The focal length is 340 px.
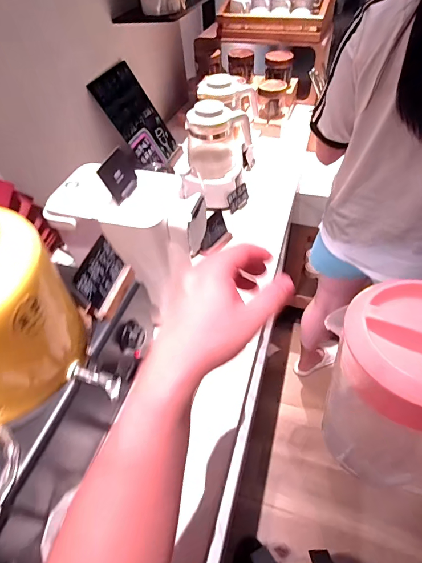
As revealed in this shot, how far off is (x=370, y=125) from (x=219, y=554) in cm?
116.9

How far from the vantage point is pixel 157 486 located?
0.845 ft

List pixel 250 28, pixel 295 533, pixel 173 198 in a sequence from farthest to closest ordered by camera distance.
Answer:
1. pixel 250 28
2. pixel 295 533
3. pixel 173 198

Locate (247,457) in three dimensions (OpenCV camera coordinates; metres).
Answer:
(0.148, 0.720, 1.405)

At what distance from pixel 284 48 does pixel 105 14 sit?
726 millimetres

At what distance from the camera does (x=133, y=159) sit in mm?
1073

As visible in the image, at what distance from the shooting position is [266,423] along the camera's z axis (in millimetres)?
1485

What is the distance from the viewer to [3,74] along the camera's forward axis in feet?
2.46

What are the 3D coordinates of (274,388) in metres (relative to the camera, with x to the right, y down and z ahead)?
(0.291, 0.494, 1.585)

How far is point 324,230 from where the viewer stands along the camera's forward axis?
1039mm

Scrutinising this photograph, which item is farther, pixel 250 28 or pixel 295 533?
pixel 250 28

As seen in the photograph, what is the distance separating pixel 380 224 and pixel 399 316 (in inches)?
24.52

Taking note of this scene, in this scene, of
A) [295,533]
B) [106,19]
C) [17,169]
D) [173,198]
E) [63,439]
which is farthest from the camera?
[295,533]

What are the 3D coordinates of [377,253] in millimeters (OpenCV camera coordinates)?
(439, -73, 902)

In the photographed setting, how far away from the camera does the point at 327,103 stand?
766 millimetres

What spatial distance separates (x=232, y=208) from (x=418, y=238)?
482mm

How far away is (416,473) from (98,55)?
188.7 cm

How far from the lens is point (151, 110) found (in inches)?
45.83

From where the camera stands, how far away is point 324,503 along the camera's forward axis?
4.367 ft

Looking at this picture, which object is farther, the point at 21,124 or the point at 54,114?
the point at 54,114

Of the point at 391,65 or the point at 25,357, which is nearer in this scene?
the point at 25,357

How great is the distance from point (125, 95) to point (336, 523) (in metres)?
1.68

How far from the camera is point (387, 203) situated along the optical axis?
0.81m
